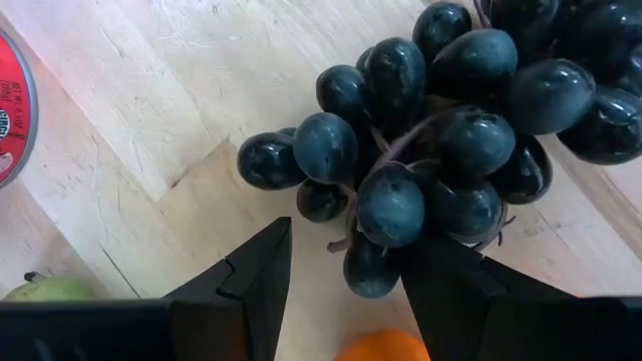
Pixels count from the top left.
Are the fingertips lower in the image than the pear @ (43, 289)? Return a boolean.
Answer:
False
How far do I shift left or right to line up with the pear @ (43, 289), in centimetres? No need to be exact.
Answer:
12 left
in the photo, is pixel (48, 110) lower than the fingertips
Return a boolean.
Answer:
False
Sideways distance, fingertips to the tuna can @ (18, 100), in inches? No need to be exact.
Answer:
5 left
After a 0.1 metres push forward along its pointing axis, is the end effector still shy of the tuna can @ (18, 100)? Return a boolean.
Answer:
False
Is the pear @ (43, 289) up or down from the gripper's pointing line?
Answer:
down
